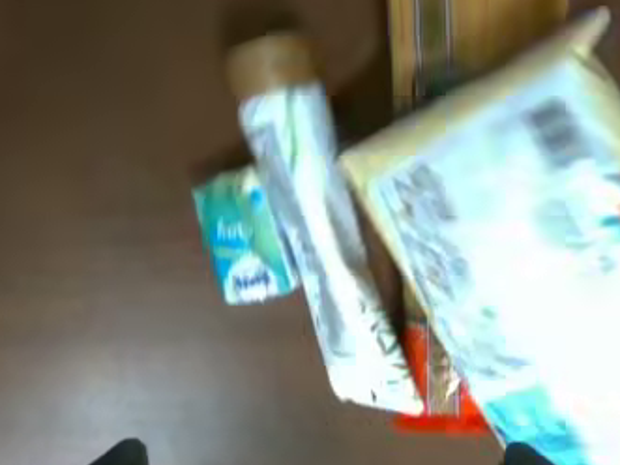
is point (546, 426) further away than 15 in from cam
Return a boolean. false
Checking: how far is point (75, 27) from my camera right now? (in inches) about 16.1 in
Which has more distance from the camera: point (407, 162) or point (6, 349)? point (6, 349)
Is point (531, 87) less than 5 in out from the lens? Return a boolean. false
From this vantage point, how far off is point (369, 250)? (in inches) about 13.3 in
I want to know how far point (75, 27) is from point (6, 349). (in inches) about 10.7 in
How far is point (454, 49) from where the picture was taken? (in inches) about 11.1 in
